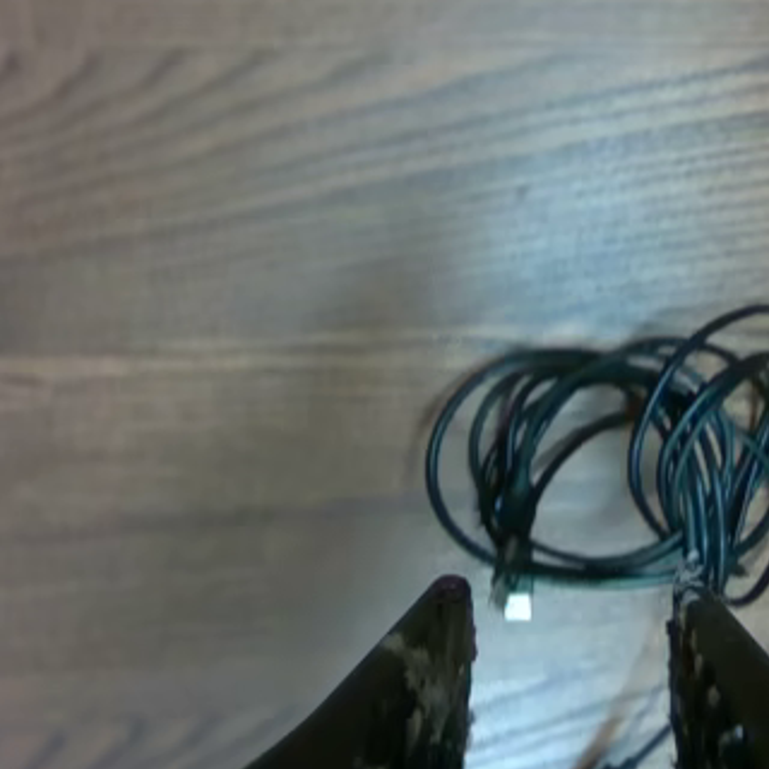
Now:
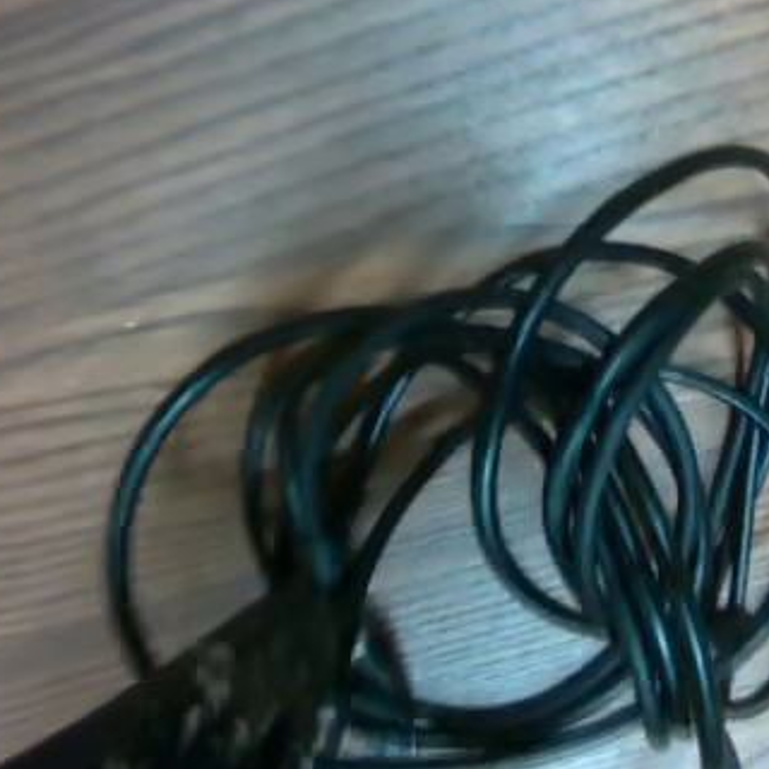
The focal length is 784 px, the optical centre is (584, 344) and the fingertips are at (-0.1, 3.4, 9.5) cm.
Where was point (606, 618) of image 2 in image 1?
[677, 523]
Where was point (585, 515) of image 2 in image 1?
[678, 466]
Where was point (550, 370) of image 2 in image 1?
[673, 394]
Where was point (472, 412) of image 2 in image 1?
[607, 417]
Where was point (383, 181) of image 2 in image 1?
[581, 287]
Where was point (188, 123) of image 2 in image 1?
[489, 241]
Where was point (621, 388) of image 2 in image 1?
[703, 408]
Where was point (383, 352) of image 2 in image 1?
[574, 374]
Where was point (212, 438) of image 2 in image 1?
[464, 408]
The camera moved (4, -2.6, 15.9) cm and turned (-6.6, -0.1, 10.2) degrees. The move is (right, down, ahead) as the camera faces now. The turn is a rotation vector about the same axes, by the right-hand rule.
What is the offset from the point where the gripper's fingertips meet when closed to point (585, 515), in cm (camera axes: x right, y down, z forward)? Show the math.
Match in image 1: (678, 466)
Lens distortion: small
Corrected for the turn = (678, 466) rotated by (6.6, 0.1, -10.2) degrees = (690, 357)
Disparity in y = 357 − 515 = -158 px
Pixels from centre = 357 − 344 = 13 px
Depth = (focal length × move down − pixels from centre × move ahead) / disparity = (784 × (-2.6) − 13 × 15.9) / (-158) = (-2038.4 − 206.7) / (-158) = -2245.1 / (-158) = 14.2 cm
Right of the camera = (x − centre x) × depth / focal length = (585 − 584) × 14.2 / 784 = 0.0 cm
Down from the camera = (y − centre y) × depth / focal length = (515 − 344) × 14.2 / 784 = 3.1 cm
Offset = (right, down, depth) − fingertips = (0.0, 3.1, 14.2) − (-0.1, 3.4, 9.5) = (0.1, -0.3, 4.7) cm
Is that point where the fingertips would close? no
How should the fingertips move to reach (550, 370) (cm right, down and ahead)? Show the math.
Match in image 1: (673, 394)
Lens distortion: small
Corrected for the turn = (673, 394) rotated by (6.6, 0.1, -10.2) degrees = (674, 287)
Disparity in x = 674 − 550 = 124 px
Pixels from centre = 674 − 584 = 90 px
Depth = (focal length × move right − pixels from centre × move ahead) / disparity = (784 × 4 − 90 × 15.9) / 124 = (3136 − 1431) / 124 = 1705 / 124 = 13.8 cm
Right of the camera = (x − centre x) × depth / focal length = (550 − 584) × 13.8 / 784 = -0.6 cm
Down from the camera = (y − centre y) × depth / focal length = (370 − 344) × 13.8 / 784 = 0.5 cm
Offset = (right, down, depth) − fingertips = (-0.6, 0.5, 13.8) − (-0.1, 3.4, 9.5) = (-0.5, -2.9, 4.3) cm
Is that point where the fingertips would close? no
